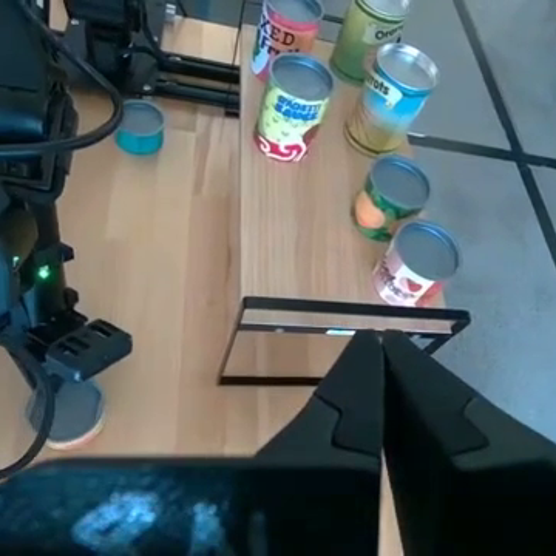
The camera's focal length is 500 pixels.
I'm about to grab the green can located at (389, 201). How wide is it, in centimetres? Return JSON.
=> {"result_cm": 5.4}
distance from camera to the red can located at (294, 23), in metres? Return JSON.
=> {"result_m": 0.517}
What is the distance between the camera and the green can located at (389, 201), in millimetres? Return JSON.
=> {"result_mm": 454}
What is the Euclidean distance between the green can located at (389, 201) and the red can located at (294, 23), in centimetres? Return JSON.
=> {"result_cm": 22.6}
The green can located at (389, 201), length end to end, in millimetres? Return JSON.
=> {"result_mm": 85}
